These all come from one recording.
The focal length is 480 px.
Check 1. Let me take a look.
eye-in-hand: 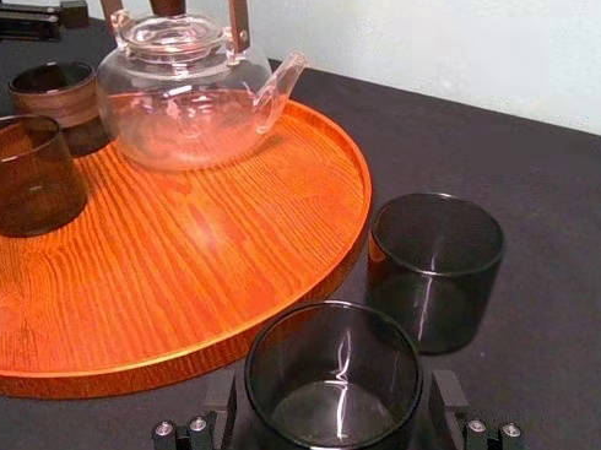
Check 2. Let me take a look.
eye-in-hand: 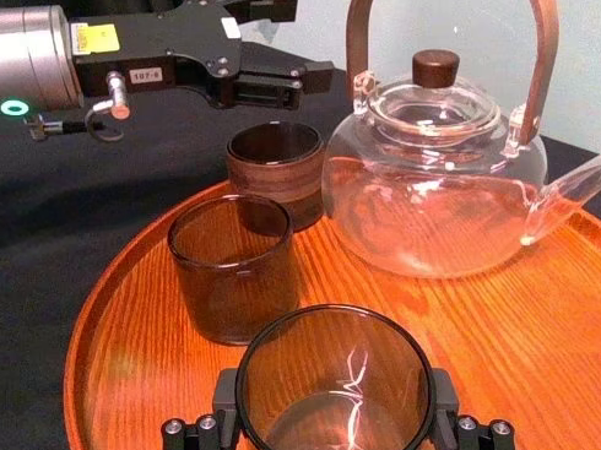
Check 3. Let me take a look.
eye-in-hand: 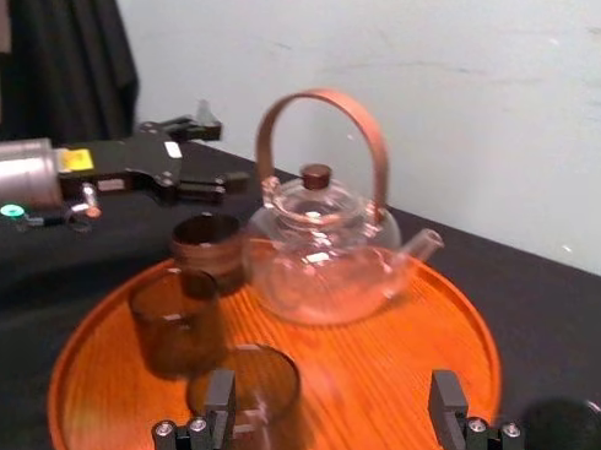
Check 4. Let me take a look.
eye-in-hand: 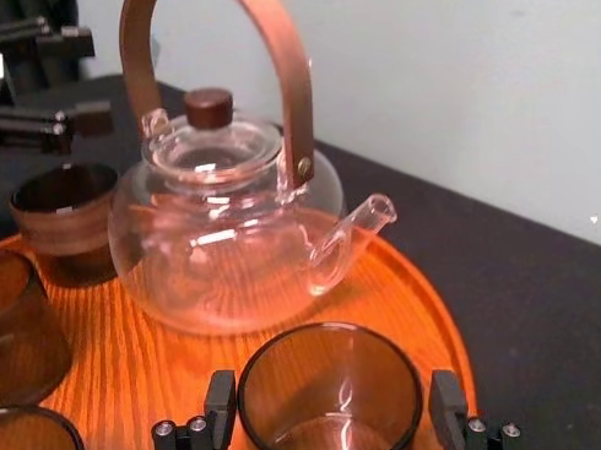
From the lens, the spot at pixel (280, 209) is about 255 millimeters away.
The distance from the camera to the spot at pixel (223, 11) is 575 millimeters.
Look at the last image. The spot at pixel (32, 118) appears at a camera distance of 270 millimeters.
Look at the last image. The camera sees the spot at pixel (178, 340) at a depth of 281 millimeters.
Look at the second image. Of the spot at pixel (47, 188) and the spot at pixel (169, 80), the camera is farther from the spot at pixel (47, 188).
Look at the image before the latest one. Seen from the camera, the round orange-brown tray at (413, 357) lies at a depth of 371 millimeters.
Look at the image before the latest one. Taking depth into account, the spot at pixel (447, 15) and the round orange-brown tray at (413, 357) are 352 millimeters apart.
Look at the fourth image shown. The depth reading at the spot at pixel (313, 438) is 199 millimeters.
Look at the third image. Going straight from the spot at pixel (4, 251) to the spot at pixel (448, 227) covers 529 millimeters.
